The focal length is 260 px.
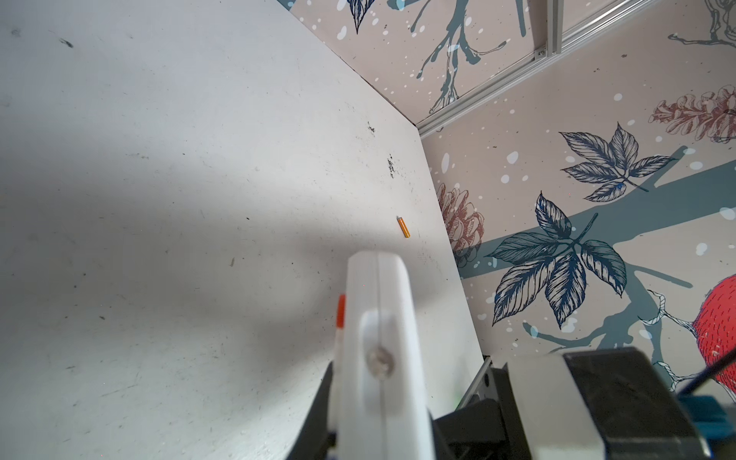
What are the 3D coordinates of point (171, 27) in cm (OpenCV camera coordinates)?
(-20.0, -18.8, 26.4)

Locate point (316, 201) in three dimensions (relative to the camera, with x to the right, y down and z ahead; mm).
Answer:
(-70, -31, 360)

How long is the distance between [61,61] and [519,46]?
0.895 metres

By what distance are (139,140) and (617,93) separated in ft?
3.068

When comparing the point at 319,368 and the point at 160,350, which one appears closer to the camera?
the point at 160,350

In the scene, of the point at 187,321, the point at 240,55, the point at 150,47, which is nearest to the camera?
the point at 187,321

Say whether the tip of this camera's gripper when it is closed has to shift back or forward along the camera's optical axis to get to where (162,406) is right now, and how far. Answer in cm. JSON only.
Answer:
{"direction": "forward", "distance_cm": 7.9}

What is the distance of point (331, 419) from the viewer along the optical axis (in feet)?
0.208

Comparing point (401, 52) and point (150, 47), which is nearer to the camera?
point (150, 47)

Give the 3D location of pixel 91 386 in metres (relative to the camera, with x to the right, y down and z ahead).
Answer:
(-0.162, 0.089, 0.152)

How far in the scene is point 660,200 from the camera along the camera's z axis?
0.572m

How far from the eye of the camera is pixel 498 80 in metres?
0.786

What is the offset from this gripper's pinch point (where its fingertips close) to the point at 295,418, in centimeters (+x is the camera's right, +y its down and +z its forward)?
(-6.6, 12.0, 14.9)

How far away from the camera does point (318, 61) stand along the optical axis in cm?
48.5

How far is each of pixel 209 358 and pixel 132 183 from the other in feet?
0.455

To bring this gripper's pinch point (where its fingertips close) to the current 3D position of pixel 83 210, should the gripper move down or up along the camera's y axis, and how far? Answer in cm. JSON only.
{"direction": "up", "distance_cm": 6.0}

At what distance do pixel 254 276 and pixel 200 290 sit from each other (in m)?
0.049

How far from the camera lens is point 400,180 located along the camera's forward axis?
626mm

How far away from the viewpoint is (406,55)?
2.154ft

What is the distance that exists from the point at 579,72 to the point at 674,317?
584 millimetres

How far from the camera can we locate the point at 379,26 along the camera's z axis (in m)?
0.573

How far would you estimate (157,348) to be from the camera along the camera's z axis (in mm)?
180

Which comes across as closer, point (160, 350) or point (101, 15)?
point (160, 350)

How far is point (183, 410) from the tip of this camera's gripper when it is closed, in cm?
17.1

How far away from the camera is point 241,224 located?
0.852ft

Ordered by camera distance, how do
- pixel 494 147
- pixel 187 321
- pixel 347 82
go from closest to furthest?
pixel 187 321
pixel 347 82
pixel 494 147

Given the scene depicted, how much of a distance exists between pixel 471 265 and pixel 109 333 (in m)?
0.814
